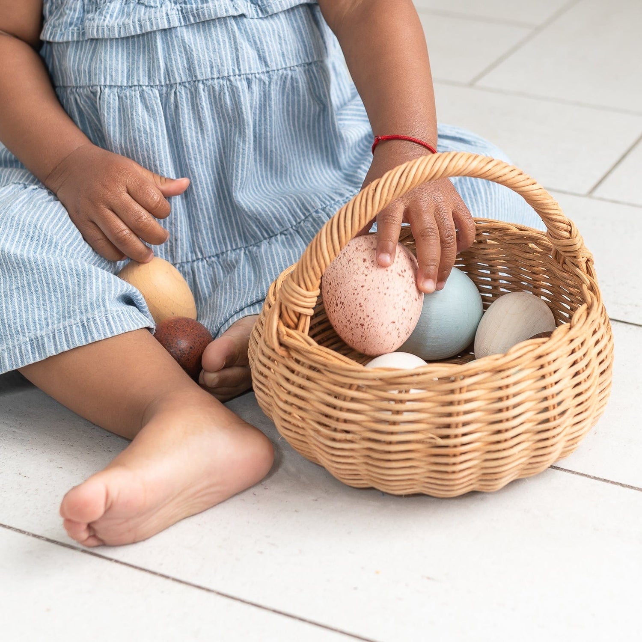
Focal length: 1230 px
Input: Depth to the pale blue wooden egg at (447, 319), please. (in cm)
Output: 73.3 centimetres
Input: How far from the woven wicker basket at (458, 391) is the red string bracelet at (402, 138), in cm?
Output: 18.8 centimetres
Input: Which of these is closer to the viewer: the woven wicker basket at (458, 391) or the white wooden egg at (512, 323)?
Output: The woven wicker basket
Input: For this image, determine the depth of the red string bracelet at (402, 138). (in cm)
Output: 73.7 centimetres
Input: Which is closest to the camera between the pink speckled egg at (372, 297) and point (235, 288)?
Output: The pink speckled egg at (372, 297)
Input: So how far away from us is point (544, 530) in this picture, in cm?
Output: 66.0 centimetres
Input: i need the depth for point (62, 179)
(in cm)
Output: 78.4 centimetres
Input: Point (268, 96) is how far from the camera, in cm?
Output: 82.6 centimetres
